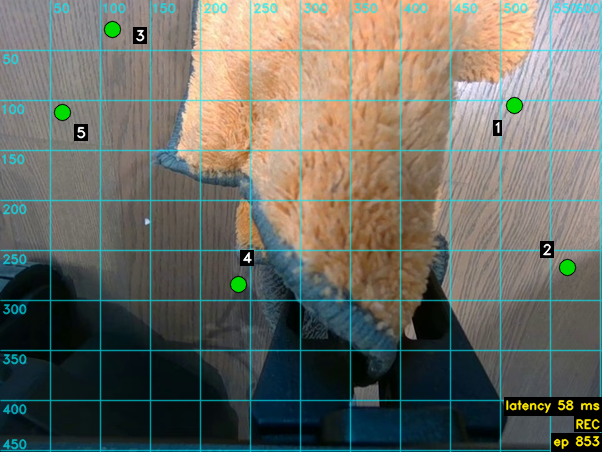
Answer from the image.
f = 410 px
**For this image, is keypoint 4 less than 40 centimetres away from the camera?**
No.

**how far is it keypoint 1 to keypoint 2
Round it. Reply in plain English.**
About 21 centimetres.

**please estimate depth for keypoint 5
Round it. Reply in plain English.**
It's roughly 42 centimetres from the lens.

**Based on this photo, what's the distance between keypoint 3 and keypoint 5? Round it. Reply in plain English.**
The distance is about 10 centimetres.

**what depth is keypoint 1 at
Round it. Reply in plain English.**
About 39 centimetres from the camera.

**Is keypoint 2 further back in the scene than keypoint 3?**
Yes.

